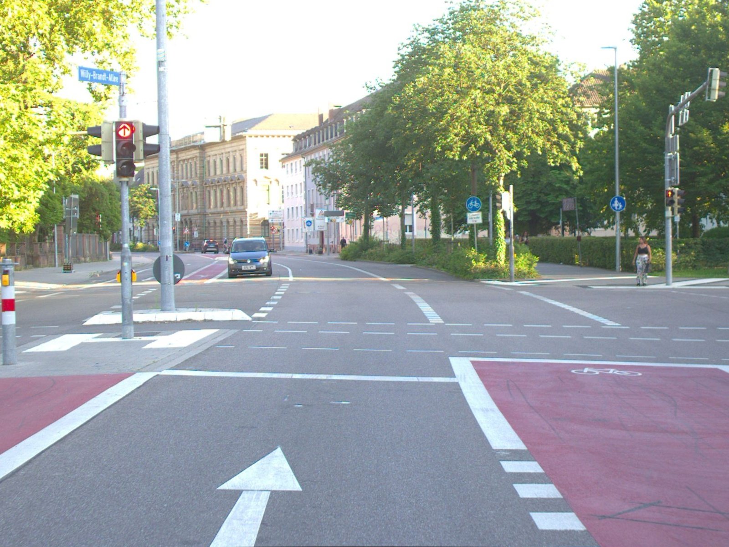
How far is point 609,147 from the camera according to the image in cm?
6797

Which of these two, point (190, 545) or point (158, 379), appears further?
point (158, 379)

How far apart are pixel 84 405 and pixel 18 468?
12.2ft

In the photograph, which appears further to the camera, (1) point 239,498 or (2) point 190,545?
(1) point 239,498

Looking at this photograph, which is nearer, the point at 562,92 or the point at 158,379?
the point at 158,379

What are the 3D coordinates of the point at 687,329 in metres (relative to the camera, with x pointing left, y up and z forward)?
(-5.74, -0.98, 27.75)

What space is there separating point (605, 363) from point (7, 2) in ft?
83.1

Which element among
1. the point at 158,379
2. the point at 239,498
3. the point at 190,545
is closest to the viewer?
the point at 190,545

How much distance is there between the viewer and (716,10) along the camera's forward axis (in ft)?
196

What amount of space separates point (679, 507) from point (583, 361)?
10585 mm

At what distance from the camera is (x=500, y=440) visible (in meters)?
11.9

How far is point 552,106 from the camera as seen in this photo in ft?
176

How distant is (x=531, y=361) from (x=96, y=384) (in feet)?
20.0

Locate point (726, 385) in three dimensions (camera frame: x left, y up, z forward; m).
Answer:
(-3.99, -1.22, 17.22)

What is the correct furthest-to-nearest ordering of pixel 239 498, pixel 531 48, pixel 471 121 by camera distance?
pixel 531 48, pixel 471 121, pixel 239 498

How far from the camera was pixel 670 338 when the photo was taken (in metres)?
25.2

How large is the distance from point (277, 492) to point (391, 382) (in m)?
7.14

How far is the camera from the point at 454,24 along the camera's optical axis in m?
62.7

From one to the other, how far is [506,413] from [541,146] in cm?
4101

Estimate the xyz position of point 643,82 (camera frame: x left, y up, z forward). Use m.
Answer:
(-11.92, 8.11, 66.82)

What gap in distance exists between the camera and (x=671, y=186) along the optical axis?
59.7 m

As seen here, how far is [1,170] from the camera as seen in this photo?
168 ft

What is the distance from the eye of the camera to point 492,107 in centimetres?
5597
